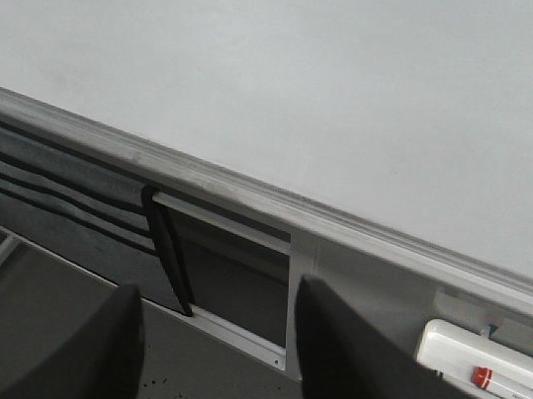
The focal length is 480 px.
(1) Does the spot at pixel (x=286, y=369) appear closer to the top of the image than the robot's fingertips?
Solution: No.
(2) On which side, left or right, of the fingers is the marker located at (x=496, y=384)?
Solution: Right.
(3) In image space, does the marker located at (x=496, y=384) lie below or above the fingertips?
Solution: Below.
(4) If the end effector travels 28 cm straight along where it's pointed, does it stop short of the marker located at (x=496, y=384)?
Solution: No.
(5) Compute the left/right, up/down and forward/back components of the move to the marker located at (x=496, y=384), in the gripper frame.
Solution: 19.7 cm to the right; 18.5 cm down; 17.2 cm forward.
